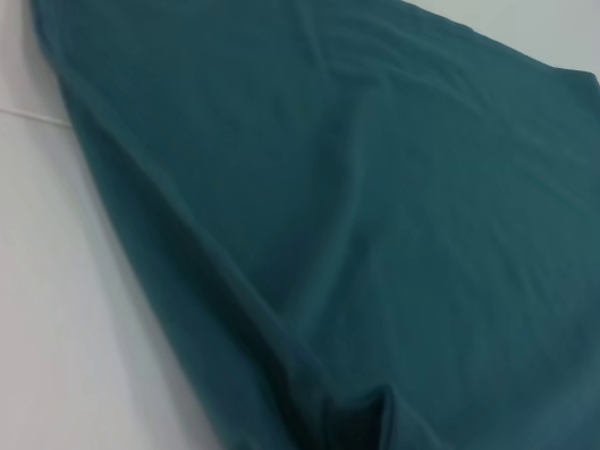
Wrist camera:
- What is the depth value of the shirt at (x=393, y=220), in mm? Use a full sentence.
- The camera is separated from the shirt at (x=393, y=220) by 366 mm.
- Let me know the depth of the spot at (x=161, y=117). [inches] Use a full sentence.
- From where the picture was taken, the spot at (x=161, y=117) is about 13.0 in away.
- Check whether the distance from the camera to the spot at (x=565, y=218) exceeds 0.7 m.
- No
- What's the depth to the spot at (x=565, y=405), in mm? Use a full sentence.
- The spot at (x=565, y=405) appears at a camera distance of 330 mm.
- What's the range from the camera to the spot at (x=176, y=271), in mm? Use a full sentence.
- Seen from the camera, the spot at (x=176, y=271) lies at a depth of 266 mm.
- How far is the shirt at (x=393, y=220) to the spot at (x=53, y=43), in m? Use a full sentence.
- The distance of the shirt at (x=393, y=220) from the spot at (x=53, y=43) is about 0.188 m.
